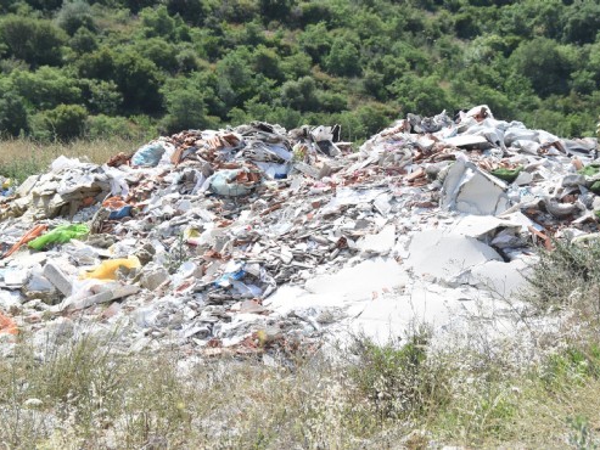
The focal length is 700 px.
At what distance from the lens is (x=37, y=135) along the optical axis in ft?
54.1

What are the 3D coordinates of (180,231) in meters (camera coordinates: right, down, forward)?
(-1.02, 0.06, 5.94)

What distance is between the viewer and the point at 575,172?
5.55 m

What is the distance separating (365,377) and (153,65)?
2047cm

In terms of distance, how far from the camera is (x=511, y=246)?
4483 millimetres

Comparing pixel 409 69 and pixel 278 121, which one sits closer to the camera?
pixel 278 121

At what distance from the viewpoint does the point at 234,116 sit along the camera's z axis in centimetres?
2007

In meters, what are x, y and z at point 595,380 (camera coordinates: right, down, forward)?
(1.06, 0.56, 2.54)

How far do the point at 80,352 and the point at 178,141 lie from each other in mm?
5357

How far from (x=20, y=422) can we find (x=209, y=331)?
1.59m

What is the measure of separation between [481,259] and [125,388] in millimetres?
2414

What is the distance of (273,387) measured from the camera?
267cm

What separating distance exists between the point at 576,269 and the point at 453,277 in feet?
2.21

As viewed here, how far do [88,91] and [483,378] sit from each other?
19.7 meters

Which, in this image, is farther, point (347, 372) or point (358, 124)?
point (358, 124)

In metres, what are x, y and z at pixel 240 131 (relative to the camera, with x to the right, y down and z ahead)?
(-0.63, -0.99, 7.42)

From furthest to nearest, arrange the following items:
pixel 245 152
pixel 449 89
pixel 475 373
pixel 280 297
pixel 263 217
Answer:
pixel 449 89
pixel 245 152
pixel 263 217
pixel 280 297
pixel 475 373

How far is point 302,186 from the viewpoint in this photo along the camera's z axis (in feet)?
20.4

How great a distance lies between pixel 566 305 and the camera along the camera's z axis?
3272 mm

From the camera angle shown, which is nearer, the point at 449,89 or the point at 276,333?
the point at 276,333

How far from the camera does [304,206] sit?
18.6 feet

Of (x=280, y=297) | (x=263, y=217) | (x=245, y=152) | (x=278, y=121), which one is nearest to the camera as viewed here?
(x=280, y=297)

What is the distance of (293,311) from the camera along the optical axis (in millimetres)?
4032
